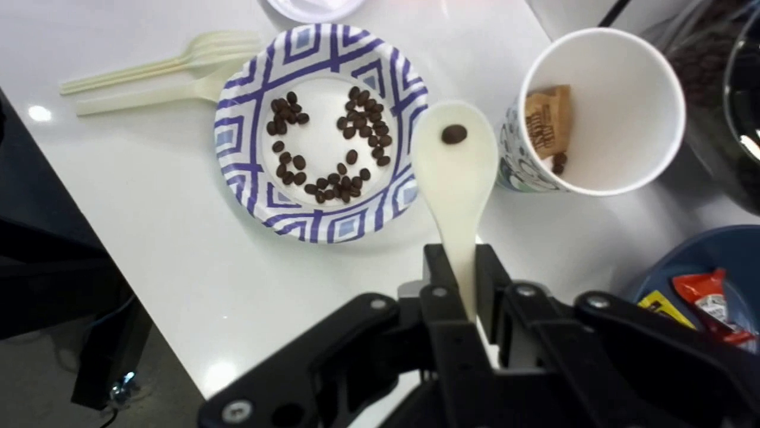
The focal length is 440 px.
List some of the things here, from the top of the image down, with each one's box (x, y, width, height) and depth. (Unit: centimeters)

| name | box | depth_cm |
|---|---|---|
| patterned paper plate | [214, 24, 214, 219] | 31.8 |
| white paper cup | [497, 28, 188, 168] | 25.7 |
| cream plastic fork | [60, 31, 202, 64] | 32.2 |
| brown coffee bean | [441, 124, 26, 20] | 17.1 |
| blue bowl | [626, 225, 134, 108] | 30.8 |

